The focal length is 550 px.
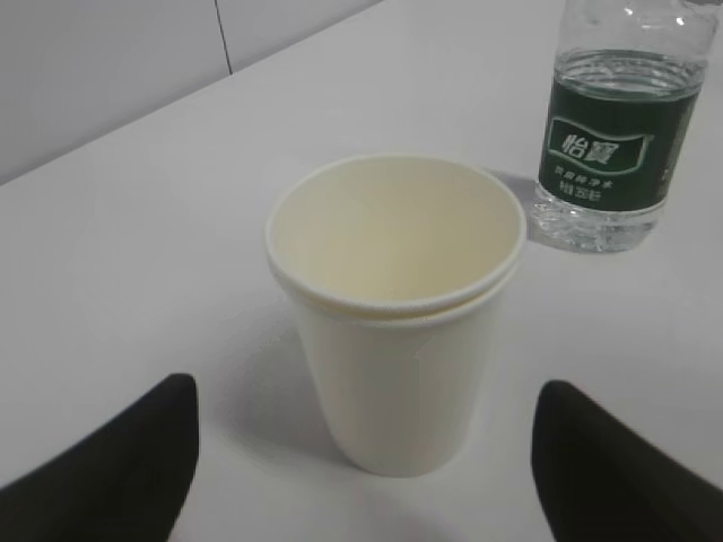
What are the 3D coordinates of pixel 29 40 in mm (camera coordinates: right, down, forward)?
(-215, -137, 363)

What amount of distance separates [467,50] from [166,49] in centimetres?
27.3

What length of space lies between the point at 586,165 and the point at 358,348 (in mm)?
165

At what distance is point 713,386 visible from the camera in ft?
0.697

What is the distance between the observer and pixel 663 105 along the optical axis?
0.230 m

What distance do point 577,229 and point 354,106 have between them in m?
0.226

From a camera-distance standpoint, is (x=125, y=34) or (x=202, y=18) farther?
(x=202, y=18)

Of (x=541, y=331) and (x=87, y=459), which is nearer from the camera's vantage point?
(x=87, y=459)

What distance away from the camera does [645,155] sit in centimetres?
24.3

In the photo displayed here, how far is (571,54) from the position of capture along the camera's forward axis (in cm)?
24.6

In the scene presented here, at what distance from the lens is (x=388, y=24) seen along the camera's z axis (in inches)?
24.48

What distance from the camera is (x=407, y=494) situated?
0.609 ft

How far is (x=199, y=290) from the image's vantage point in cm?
27.4

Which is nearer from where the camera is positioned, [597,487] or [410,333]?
[597,487]

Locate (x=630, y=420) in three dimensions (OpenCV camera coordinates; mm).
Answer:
(97, 61, 202)

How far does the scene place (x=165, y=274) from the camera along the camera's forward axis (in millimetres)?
285

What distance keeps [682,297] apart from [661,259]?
2.8 cm

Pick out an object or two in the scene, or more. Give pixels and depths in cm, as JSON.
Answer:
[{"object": "bottle", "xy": [616, 131], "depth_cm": 23.9}, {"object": "cup", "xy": [395, 309], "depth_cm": 12.8}]
